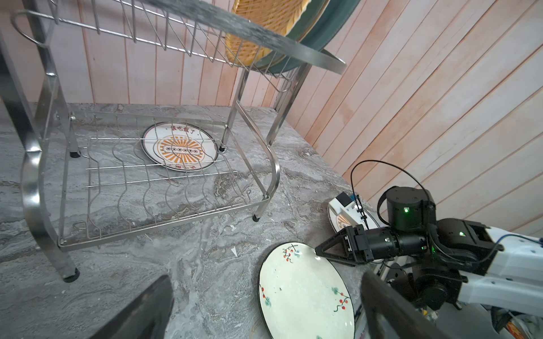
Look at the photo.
Is the spot at pixel (223, 315) or is the spot at pixel (333, 109) the farther one from the camera? The spot at pixel (333, 109) is further.
Which one is more in the foreground, the spot at pixel (229, 200) or the spot at pixel (254, 312)? It looks like the spot at pixel (254, 312) is nearer.
how far away is the spot at pixel (254, 312) from the spot at pixel (223, 315)
I need it in mm. It's about 52 mm.
